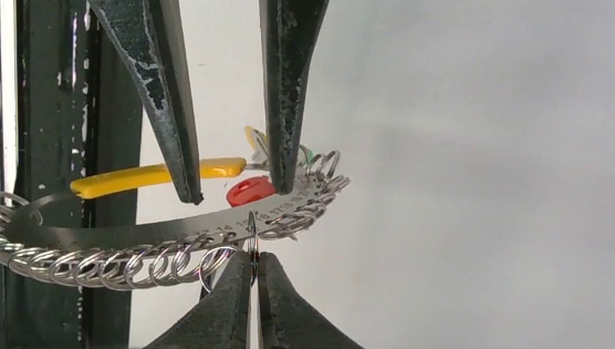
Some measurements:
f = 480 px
**Question:** Report the depth value at the spot at x=241, y=338.
**Answer:** 82 millimetres.

**Question:** Along the viewing direction, how far away is the spot at x=408, y=61?
**Answer:** 397 millimetres.

**Question:** Work out whether the spot at x=18, y=68 or the spot at x=351, y=260 is the more distant one.
**Answer:** The spot at x=351, y=260.

**Question:** What's the camera depth reading for the spot at x=91, y=120?
**Answer:** 346 millimetres.

**Question:** Not the pixel distance, the real one: how far is the spot at x=91, y=120 from the spot at x=18, y=68?
**Answer:** 60 millimetres.

**Question:** If I'm looking through this camera, how far away is the spot at x=407, y=58?
**Answer:** 395 millimetres.

**Question:** i need the depth for the spot at x=523, y=95
**Answer:** 431 millimetres.

